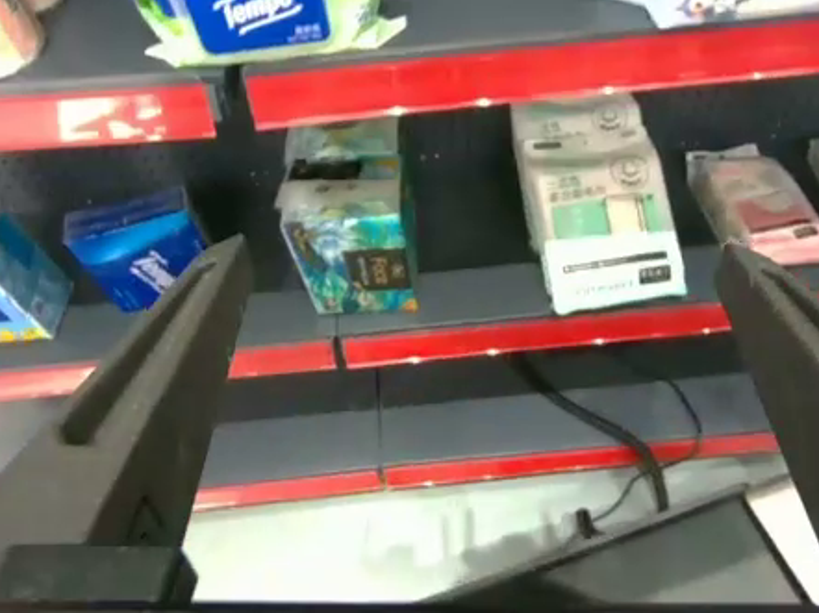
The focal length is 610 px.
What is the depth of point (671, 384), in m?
1.112
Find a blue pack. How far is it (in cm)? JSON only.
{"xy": [136, 241], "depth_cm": 74.8}
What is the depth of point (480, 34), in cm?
46.7
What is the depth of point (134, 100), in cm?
46.1
